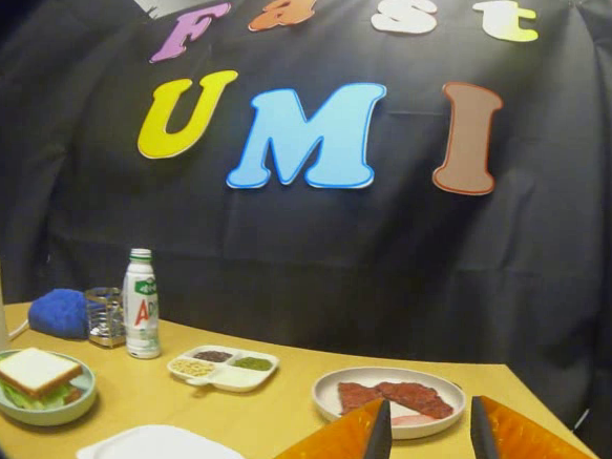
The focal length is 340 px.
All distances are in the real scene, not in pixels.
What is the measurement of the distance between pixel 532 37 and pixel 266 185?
0.86 meters

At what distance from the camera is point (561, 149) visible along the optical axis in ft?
2.00

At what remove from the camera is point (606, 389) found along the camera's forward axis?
451mm

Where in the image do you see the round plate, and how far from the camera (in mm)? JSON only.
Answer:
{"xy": [328, 383], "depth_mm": 447}

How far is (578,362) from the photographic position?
52.3 cm

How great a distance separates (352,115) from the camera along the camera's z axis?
74.7 cm

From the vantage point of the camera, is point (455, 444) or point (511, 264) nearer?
point (455, 444)

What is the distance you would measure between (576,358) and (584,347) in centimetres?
3.6

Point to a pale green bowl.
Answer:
(39, 416)

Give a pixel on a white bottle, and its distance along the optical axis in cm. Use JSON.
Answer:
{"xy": [142, 305], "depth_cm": 53.4}

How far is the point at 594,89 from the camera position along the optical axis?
599 millimetres

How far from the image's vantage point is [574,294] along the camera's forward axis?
21.72 inches

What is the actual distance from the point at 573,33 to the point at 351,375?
118.9 cm

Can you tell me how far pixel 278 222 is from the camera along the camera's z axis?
2.488ft

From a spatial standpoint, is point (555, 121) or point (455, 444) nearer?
point (455, 444)

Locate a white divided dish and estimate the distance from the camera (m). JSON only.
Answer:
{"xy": [225, 369], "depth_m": 0.498}

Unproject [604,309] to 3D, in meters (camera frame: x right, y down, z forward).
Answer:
(0.633, 0.193, 0.518)

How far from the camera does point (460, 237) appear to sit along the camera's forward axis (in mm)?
661

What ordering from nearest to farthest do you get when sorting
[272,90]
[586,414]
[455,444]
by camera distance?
[455,444] → [586,414] → [272,90]

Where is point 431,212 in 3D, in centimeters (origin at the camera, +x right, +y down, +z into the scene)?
(25.9, -4.3, 68.2)

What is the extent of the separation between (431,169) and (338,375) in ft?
1.66
